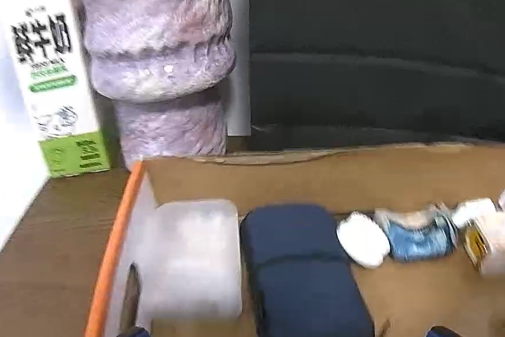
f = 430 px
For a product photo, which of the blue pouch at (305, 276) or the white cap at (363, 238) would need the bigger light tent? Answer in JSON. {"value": "the blue pouch"}
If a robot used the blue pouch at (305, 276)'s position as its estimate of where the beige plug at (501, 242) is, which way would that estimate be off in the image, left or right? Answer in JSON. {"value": "left"}
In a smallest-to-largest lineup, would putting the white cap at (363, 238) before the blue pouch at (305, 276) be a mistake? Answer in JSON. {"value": "no"}
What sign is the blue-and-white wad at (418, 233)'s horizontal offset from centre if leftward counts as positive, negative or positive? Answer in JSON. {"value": "negative"}
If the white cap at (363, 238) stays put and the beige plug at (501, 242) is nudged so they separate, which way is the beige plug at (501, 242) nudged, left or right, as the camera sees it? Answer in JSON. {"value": "right"}
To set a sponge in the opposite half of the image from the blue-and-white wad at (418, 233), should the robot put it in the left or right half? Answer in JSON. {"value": "left"}
